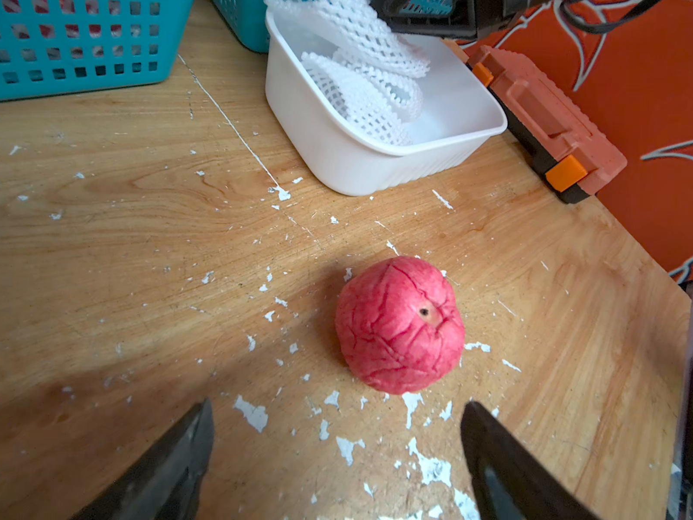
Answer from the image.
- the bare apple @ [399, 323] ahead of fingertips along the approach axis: 1.8 in
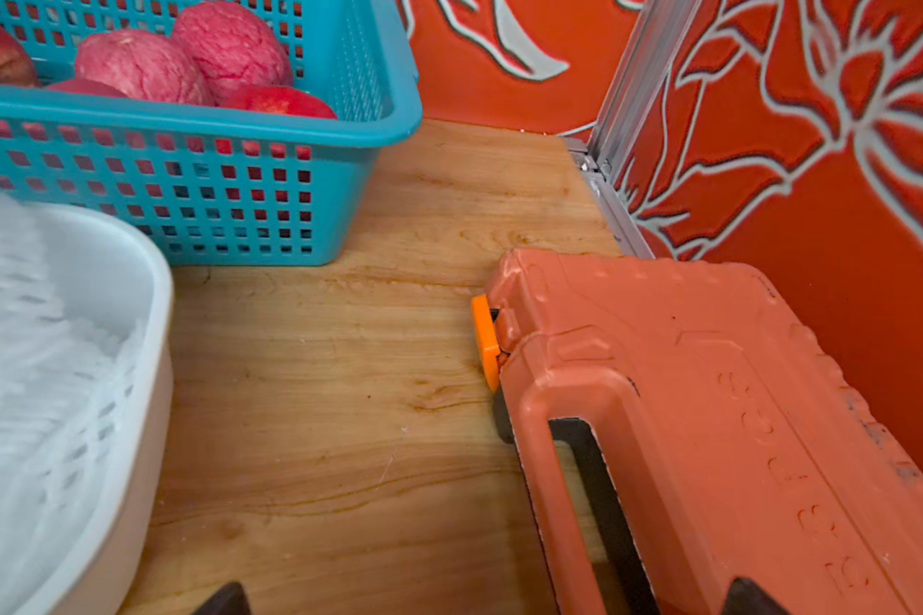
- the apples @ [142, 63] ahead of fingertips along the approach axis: 9.3 in
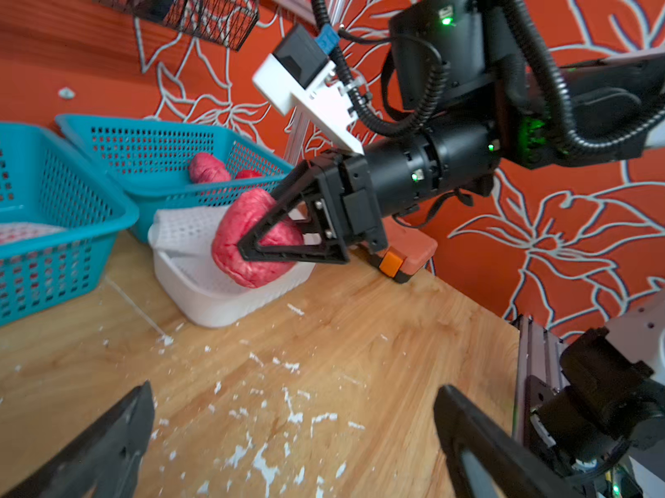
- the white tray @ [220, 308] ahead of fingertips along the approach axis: 7.2 in
